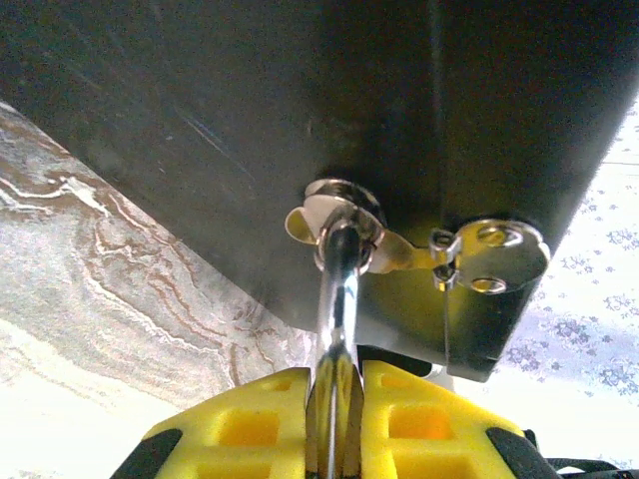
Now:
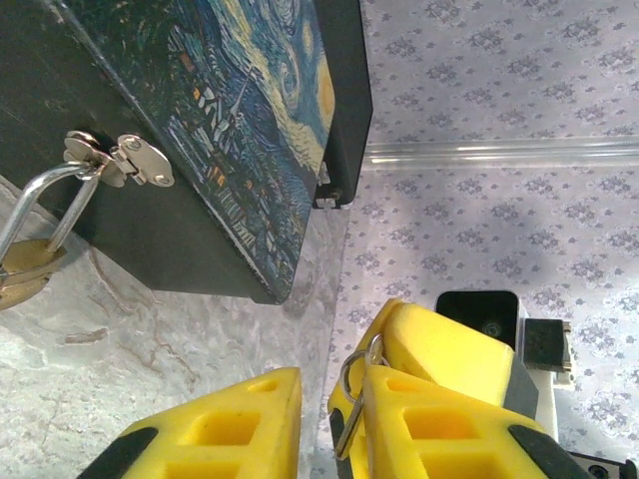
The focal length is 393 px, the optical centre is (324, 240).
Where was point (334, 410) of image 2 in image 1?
moved
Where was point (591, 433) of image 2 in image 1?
out of view
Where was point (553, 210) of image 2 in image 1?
out of view
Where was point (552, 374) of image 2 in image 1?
out of view
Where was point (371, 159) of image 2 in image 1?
hidden
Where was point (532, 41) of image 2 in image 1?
out of view
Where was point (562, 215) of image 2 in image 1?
out of view
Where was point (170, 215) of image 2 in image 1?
hidden
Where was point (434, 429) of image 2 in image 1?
on the gripper
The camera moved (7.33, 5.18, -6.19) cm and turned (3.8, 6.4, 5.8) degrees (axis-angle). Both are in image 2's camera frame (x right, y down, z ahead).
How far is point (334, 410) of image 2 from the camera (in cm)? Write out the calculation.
In image 1: it moved, so can't triangulate
Depth ≈ 12.5 cm
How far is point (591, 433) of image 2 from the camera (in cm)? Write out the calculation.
In image 1: out of view, so can't triangulate
Depth ≈ 57.8 cm
